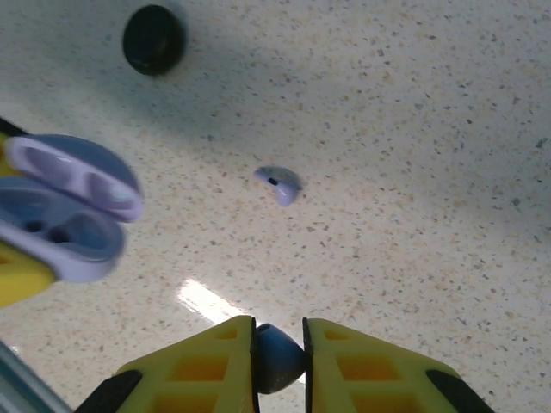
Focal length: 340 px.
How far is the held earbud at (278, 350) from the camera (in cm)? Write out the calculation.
True size ≈ 1.5 cm
Edges: (278, 329), (280, 390)
Apparent size = √((280 - 278)² + (390 - 329)²) = 61 px
Depth = focal length · true size / apparent size = 340 · 1.5 / 61 = 8.4 cm
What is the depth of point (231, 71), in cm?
23.5
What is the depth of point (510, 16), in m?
0.17
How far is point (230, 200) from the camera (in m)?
0.23
